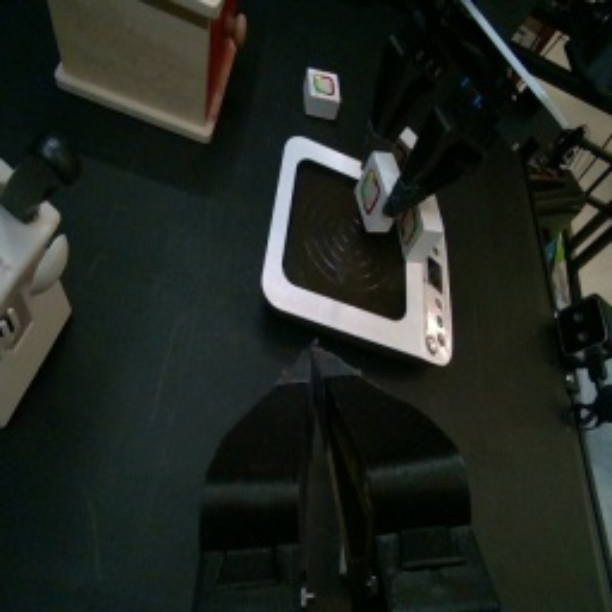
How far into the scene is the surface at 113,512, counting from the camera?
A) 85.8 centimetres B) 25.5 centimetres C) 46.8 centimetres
B)
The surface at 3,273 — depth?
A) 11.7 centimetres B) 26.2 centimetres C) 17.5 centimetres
C)
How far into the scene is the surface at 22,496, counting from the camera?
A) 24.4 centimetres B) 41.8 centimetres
A)
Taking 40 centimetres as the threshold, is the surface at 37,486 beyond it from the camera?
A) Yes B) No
B)
